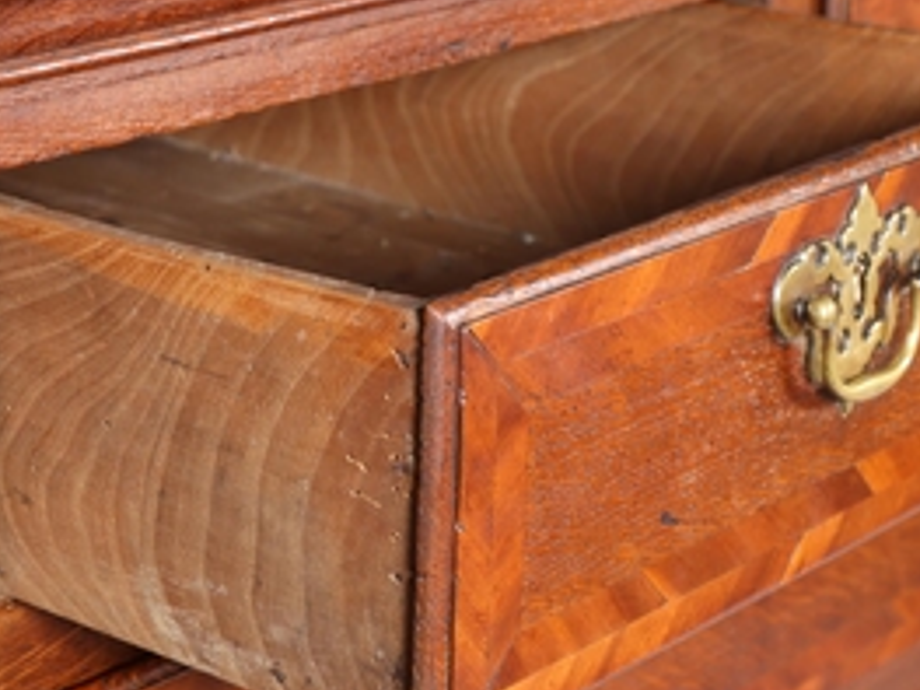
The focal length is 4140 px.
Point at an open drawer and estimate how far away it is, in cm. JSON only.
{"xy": [543, 352], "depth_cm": 151.8}
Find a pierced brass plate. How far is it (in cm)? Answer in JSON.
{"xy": [862, 299], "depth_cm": 166.6}
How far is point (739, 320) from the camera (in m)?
1.61
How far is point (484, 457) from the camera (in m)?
1.50
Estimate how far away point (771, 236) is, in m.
1.61
